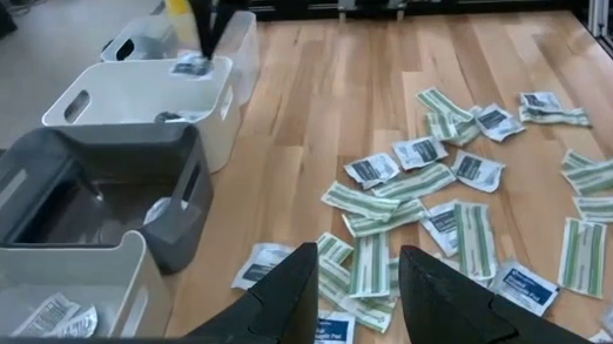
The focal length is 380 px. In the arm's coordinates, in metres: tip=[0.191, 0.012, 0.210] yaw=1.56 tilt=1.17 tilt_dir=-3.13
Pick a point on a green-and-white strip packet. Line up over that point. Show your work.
Green-and-white strip packet: pixel (603, 209)
Where the gripper would land: below the image
Gap right in the image: about 0.252 m
Gap up in the image: about 0.204 m
Image right, in the arm's axes = (cos(yaw), sin(yaw)) = (cos(1.56), sin(1.56)) = (0.011, 1.000)
Image up, in the arm's axes = (-sin(yaw), cos(yaw)) = (-1.000, 0.011)
Move = gap right * image right + gap up * image up = 0.252 * (0.011, 1.000) + 0.204 * (-1.000, 0.011) = (-0.201, 0.254) m
New position = tip + move = (0.191, 0.012) + (-0.201, 0.254) = (-0.010, 0.266) m
Length of the move = sqrt((-0.201)^2 + 0.254^2) = 0.324 m
Lined up before moving (within 0.02 m)? 0.324 >= 0.02, so no
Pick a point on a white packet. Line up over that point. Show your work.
White packet: pixel (336, 322)
Where the gripper would land: below the image
Gap right in the image: about -0.019 m
Gap up in the image: about 0.096 m
Image right, in the arm's axes = (cos(yaw), sin(yaw)) = (cos(1.56), sin(1.56)) = (0.011, 1.000)
Image up, in the arm's axes = (-sin(yaw), cos(yaw)) = (-1.000, 0.011)
Move = gap right * image right + gap up * image up = -0.019 * (0.011, 1.000) + 0.096 * (-1.000, 0.011) = (-0.096, -0.018) m
New position = tip + move = (0.191, 0.012) + (-0.096, -0.018) = (0.095, -0.006) m
Length of the move = sqrt((-0.096)^2 + (-0.018)^2) = 0.098 m
Lined up before moving (within 0.02 m)? 0.098 >= 0.02, so no
